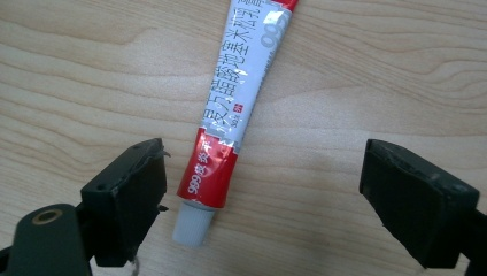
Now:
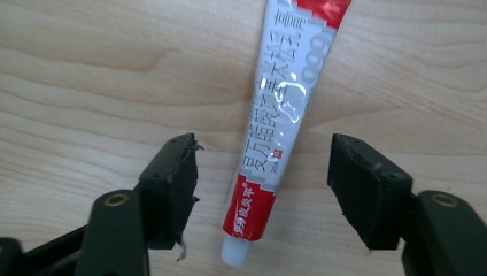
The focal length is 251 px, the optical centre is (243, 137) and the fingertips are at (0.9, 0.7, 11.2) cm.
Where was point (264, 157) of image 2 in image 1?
[224, 110]
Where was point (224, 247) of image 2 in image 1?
[178, 221]
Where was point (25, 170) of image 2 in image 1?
out of view
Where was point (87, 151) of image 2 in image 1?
[51, 117]
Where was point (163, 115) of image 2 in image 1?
[134, 84]
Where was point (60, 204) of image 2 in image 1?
[3, 176]
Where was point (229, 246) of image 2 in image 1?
[183, 217]
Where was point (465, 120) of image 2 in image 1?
[424, 99]
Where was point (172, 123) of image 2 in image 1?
[142, 92]
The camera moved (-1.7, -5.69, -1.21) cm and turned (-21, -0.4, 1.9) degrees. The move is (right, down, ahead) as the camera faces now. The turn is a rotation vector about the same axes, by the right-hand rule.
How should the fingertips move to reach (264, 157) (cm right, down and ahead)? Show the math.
Same point in image 1: (224, 110)
Lens distortion: small
With the camera's turn undone = (224, 110) rotated by (21, 0.4, -1.9) degrees = (221, 9)
Parallax in y = 9 - 157 = -148 px
Pixels from centre = 9 - 137 = -128 px
Depth = (focal length * move down - pixels from centre * move ahead) / parallax = (251 * (-5.69) - (-128) * (-1.21)) / (-148) = (-1428.19 - 154.88) / (-148) = -1583.07 / (-148) = 10.7 cm
Right of the camera = (x - centre x) * depth / focal length = (264 - 243) * 10.7 / 251 = 0.9 cm
Down from the camera = (y - centre y) * depth / focal length = (157 - 137) * 10.7 / 251 = 0.9 cm
From the fingertips = (right, down, depth) - fingertips = (0.9, 0.9, 10.7) - (0.9, 0.7, 11.2) = (0.0, 0.2, -0.5) cm
Between the fingers? yes
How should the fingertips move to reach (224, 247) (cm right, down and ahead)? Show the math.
Same point in image 1: (178, 221)
Lens distortion: small
With the camera's turn undone = (178, 221) rotated by (21, 0.4, -1.9) degrees = (184, 128)
Parallax in y = 128 - 247 = -119 px
Pixels from centre = 128 - 137 = -9 px
Depth = (focal length * move down - pixels from centre * move ahead) / parallax = (251 * (-5.69) - (-9) * (-1.21)) / (-119) = (-1428.19 - 10.89) / (-119) = -1439.08 / (-119) = 12.1 cm
Right of the camera = (x - centre x) * depth / focal length = (224 - 243) * 12.1 / 251 = -0.9 cm
Down from the camera = (y - centre y) * depth / focal length = (247 - 137) * 12.1 / 251 = 5.3 cm
From the fingertips = (right, down, depth) - fingertips = (-0.9, 5.3, 12.1) - (0.9, 0.7, 11.2) = (-1.8, 4.6, 0.9) cm
Between the fingers? no
